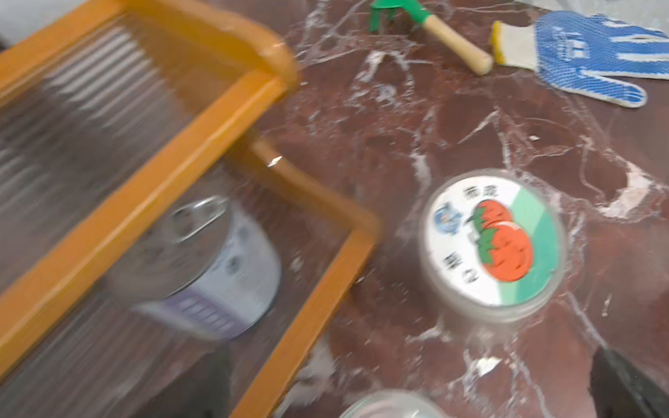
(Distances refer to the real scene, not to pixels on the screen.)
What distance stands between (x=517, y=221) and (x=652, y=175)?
19.6 centimetres

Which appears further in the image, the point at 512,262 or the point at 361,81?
the point at 361,81

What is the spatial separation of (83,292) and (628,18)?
0.599 meters

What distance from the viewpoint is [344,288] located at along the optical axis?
0.272 meters

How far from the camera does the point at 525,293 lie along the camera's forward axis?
7.26 inches

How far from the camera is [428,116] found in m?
0.358

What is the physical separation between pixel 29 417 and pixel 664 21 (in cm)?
71.4

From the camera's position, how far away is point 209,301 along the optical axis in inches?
9.12

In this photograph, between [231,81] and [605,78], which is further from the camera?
[605,78]

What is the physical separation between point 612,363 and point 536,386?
0.191 meters

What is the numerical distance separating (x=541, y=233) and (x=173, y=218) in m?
0.210

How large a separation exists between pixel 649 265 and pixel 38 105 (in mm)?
401

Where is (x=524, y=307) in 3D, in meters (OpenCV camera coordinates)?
(0.099, 0.048, 0.183)

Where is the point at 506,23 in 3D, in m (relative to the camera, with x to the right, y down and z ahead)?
(0.211, -0.213, 0.399)

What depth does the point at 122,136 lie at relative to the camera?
192 mm

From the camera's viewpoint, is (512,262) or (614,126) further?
(614,126)

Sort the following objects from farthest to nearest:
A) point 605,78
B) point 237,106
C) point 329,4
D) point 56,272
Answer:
point 329,4, point 605,78, point 237,106, point 56,272

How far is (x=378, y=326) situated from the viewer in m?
0.278

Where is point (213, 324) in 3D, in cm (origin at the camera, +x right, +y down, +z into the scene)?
(-7.0, 6.4, 25.4)

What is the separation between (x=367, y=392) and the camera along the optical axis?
0.859 ft

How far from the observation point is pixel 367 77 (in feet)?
1.306

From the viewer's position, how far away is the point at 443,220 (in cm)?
21.2

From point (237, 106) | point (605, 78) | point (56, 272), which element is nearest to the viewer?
point (56, 272)
